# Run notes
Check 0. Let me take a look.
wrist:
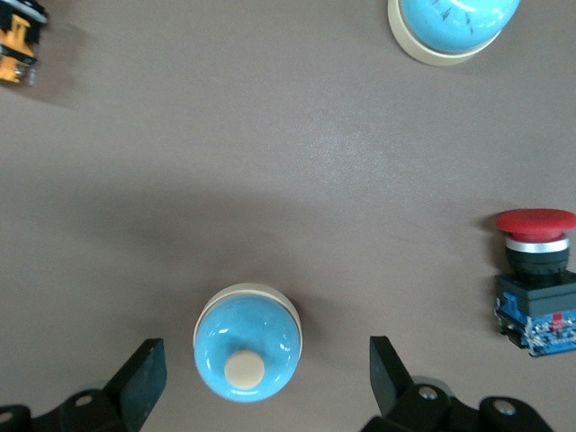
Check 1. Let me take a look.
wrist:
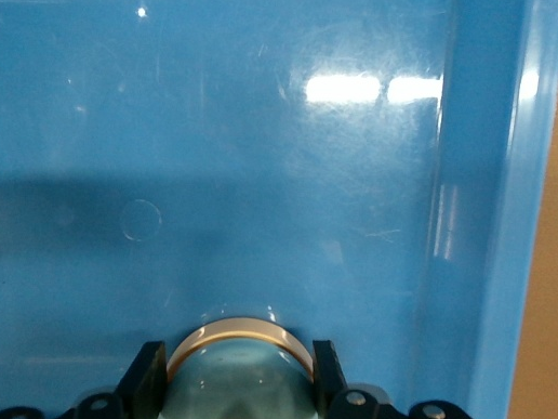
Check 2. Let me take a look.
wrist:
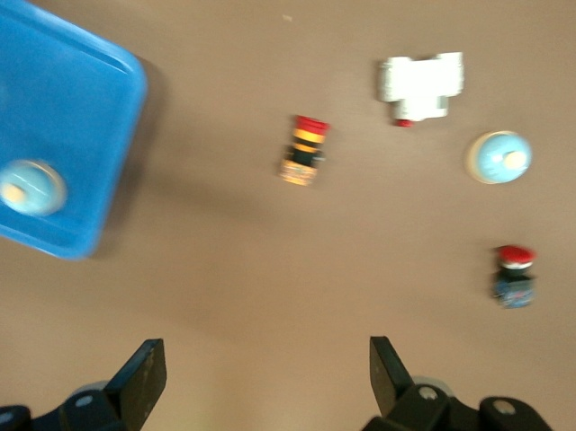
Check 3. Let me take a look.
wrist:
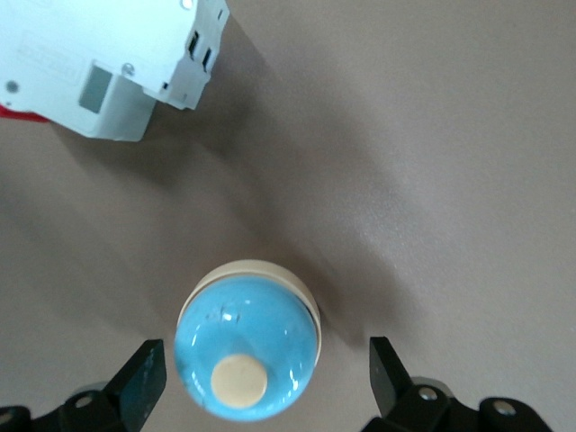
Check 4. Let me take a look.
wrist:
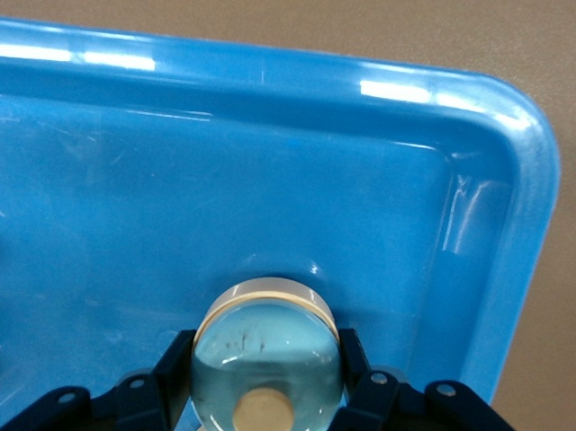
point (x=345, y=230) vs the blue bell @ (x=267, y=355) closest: The blue bell @ (x=267, y=355)
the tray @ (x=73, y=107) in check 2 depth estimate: 406 mm
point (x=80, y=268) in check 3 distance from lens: 159 mm
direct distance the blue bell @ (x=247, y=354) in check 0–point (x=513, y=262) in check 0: 156 mm
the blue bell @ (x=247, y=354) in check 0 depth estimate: 176 mm
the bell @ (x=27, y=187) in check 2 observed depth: 392 mm
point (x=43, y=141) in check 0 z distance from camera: 195 mm
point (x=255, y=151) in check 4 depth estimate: 143 mm
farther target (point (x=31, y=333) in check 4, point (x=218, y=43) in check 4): Point (x=31, y=333) in check 4
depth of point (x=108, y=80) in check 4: 112 mm
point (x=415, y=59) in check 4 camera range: 134 mm
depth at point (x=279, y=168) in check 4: 144 mm
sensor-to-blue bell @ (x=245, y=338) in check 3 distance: 125 mm
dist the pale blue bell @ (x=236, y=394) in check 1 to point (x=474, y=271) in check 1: 92 mm
